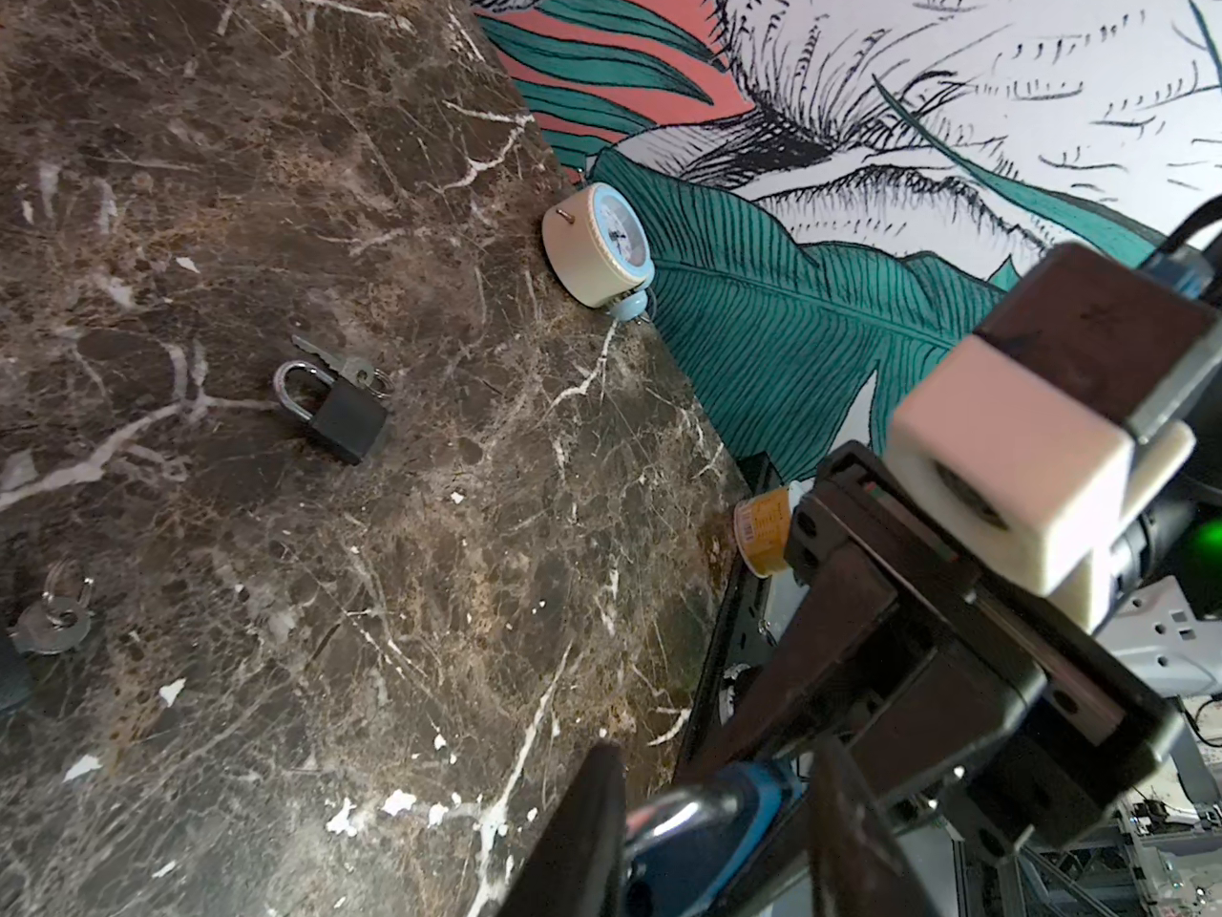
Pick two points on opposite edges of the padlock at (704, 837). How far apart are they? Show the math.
Physical size ≈ 2.3 cm
Edge pixels: (679, 788), (728, 885)
Size in pixels = √((728 − 679)² + (885 − 788)²) = 109 px
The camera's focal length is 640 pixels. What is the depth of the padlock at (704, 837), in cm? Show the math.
Depth = focal length × physical size / size in pixels = 640 × 2.3 / 109 = 13.5 cm
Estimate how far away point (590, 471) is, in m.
0.470
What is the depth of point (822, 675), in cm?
15.2
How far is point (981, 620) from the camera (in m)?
0.154
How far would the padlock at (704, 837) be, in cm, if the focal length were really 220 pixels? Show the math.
Depth = focal length × physical size / size in pixels = 220 × 2.3 / 109 = 4.6 cm
